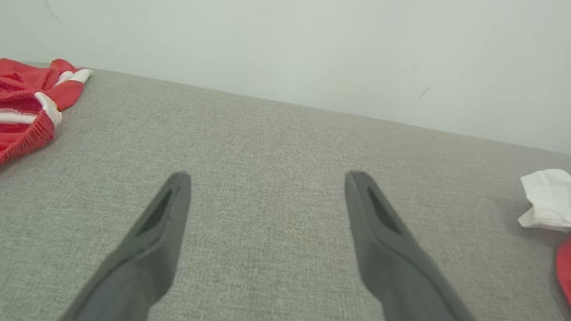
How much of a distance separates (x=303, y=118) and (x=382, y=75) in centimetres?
25.7

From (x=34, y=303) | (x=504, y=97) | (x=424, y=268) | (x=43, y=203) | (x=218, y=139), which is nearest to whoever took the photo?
(x=424, y=268)

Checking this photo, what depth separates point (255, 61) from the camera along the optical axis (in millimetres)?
591

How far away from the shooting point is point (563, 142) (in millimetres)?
679

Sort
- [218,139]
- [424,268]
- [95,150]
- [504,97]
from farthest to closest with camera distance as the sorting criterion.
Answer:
1. [504,97]
2. [218,139]
3. [95,150]
4. [424,268]

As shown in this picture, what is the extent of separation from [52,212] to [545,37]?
687 mm

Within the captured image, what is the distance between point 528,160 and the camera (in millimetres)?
446

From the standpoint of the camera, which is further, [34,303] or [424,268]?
[34,303]

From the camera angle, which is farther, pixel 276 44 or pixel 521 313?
pixel 276 44

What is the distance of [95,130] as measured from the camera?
1.012 feet

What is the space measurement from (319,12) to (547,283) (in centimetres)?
44.4

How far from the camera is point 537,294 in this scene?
0.250 metres

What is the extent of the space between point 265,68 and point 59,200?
41.8 cm

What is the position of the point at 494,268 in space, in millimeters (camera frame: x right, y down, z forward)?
(141, 73, 261)

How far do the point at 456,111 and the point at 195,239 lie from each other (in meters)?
0.551

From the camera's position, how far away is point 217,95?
43.7 centimetres

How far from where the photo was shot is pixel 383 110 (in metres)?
0.638

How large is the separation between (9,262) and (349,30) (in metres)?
0.519

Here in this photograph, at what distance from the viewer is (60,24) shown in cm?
55.0

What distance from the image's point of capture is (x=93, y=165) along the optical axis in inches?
10.53

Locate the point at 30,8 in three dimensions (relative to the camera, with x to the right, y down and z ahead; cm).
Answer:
(-37.6, -22.6, 53.7)

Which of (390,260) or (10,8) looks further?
(10,8)

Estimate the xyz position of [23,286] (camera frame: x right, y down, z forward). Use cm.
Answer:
(-13.4, 6.5, 18.2)
